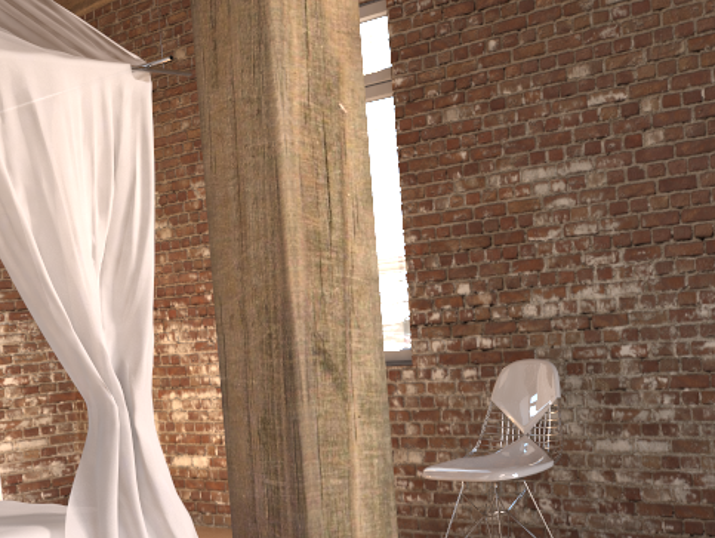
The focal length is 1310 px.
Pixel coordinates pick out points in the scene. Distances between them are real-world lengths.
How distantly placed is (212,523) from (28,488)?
1.42 metres

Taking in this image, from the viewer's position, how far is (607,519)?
550 centimetres

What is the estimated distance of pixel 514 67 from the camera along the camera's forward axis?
19.1 ft

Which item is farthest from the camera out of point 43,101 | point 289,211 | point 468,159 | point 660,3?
point 468,159

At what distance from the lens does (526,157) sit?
5.78 m

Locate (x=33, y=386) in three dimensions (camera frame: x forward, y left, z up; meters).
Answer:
(8.30, 2.03, -0.74)

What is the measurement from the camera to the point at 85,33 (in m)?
4.74

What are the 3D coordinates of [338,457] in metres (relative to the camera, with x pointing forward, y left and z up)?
(3.00, 0.04, -0.43)

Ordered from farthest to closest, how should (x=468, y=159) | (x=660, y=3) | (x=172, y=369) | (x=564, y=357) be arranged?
(x=172, y=369), (x=468, y=159), (x=564, y=357), (x=660, y=3)

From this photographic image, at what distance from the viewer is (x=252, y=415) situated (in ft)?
10.0

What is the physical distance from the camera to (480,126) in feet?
19.6

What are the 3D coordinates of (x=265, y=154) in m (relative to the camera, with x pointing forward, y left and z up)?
(2.99, 0.21, 0.26)

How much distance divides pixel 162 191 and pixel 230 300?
4.74m

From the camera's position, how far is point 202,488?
7.56 metres

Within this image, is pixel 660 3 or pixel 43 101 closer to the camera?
pixel 43 101

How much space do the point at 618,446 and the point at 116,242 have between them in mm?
2265

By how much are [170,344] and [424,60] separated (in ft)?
8.23

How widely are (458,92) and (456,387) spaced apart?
4.49 feet

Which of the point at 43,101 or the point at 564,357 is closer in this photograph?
the point at 43,101

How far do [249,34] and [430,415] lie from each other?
3.50 meters

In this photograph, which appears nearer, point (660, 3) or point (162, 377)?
point (660, 3)

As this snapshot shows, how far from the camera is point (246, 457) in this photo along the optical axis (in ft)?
10.1

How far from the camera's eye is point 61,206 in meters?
4.50
